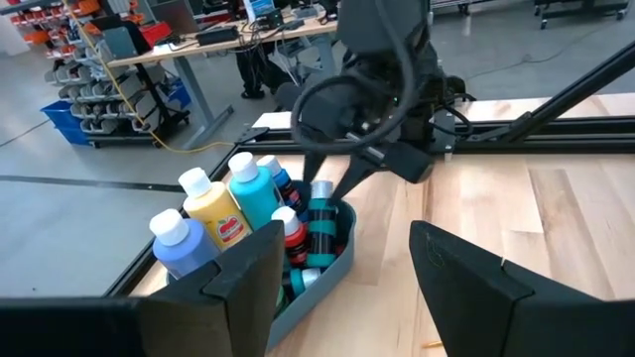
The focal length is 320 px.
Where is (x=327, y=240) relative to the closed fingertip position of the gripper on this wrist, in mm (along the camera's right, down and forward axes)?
(-1, 47, 250)

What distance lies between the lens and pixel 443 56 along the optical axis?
10.322 ft

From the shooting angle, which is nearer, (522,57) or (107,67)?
(107,67)

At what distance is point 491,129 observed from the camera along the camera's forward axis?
21.36 inches

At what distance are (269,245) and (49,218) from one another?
2.925 m

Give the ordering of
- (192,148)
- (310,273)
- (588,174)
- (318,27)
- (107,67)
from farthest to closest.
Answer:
(192,148), (107,67), (318,27), (588,174), (310,273)

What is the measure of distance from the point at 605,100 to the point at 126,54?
8.520 feet

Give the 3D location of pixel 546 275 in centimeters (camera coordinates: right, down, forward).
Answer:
(24.3, 10.1, 34.2)

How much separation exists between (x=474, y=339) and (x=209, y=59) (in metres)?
5.019

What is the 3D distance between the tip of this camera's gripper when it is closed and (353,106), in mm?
180

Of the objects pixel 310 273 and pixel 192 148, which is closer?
pixel 310 273

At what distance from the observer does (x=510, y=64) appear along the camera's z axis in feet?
8.803

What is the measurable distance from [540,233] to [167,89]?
10.457ft

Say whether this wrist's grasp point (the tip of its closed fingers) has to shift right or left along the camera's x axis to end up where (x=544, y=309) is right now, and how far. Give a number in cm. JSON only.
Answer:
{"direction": "right", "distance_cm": 2.6}

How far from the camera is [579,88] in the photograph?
1.384 feet

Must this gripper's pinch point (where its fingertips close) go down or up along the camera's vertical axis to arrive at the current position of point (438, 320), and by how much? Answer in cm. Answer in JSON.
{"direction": "down", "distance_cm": 1.9}

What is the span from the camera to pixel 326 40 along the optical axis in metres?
2.112

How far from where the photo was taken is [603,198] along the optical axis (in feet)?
1.319

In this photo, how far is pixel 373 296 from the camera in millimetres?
368

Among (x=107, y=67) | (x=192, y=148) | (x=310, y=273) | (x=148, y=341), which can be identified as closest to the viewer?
(x=148, y=341)

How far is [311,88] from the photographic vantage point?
27.9 cm

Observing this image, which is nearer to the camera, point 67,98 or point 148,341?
point 148,341

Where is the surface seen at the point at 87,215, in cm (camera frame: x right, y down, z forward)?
(-160.4, 23.8, 219.5)

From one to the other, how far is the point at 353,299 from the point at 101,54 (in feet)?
8.592

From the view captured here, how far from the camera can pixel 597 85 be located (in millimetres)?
409

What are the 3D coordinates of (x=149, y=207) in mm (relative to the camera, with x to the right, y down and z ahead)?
(-1132, 175, 2116)

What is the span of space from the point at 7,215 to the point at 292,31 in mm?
2548
